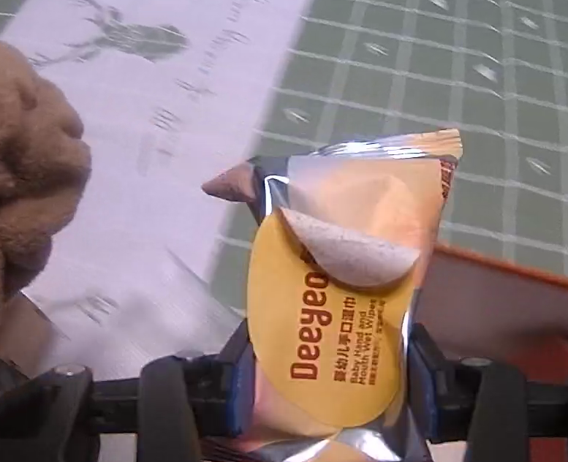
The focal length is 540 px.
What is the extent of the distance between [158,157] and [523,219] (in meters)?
0.278

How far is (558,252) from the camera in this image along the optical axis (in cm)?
36.7

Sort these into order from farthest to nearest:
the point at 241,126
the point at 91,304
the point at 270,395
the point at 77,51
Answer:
1. the point at 77,51
2. the point at 241,126
3. the point at 91,304
4. the point at 270,395

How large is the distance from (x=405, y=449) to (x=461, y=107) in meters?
0.365

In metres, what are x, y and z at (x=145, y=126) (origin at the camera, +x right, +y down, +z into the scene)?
(-0.111, -0.082, 0.421)

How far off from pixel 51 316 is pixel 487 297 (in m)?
0.272

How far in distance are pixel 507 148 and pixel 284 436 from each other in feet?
1.176

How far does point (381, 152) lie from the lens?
150 millimetres

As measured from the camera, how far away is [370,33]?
477 millimetres

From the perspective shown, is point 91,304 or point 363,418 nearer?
point 363,418

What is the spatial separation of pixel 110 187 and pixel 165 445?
34.7 centimetres

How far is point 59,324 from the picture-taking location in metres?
0.341

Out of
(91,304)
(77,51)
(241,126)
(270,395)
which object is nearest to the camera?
(270,395)

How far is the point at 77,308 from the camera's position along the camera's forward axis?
347 millimetres

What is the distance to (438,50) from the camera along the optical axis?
0.467 meters

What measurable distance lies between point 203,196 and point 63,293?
121 mm

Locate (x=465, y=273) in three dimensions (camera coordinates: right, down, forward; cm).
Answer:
(8.5, 2.0, 24.8)

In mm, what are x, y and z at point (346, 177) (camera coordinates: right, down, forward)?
(17, -14, 144)

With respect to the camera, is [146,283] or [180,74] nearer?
[146,283]

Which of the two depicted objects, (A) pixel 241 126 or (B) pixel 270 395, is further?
(A) pixel 241 126

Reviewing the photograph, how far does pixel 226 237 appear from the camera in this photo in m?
0.373

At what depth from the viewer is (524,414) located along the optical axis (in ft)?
0.246

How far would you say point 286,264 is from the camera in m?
0.134
